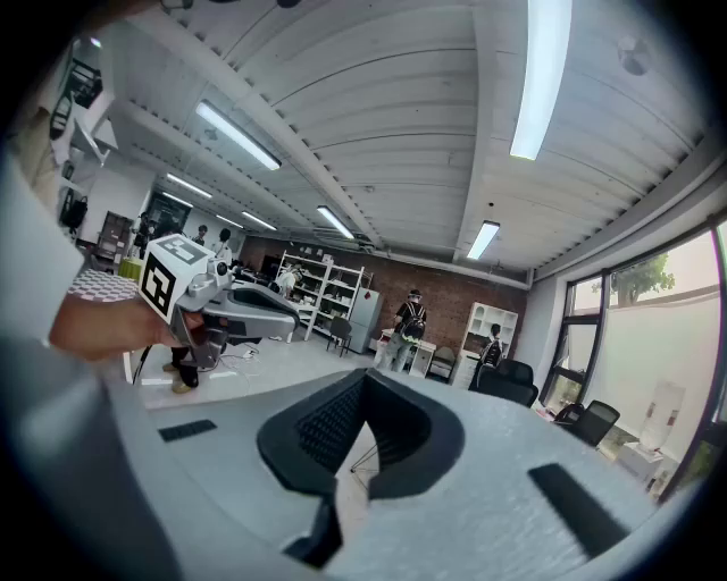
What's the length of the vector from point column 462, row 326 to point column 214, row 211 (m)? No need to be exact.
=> 8.3 m
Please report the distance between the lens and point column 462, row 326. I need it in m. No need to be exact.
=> 3.6 m
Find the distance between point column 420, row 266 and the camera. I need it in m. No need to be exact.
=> 4.2 m
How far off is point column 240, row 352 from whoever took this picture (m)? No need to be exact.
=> 2.2 m
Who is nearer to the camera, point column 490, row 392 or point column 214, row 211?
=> point column 490, row 392
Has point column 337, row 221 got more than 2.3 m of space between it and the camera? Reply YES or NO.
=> YES
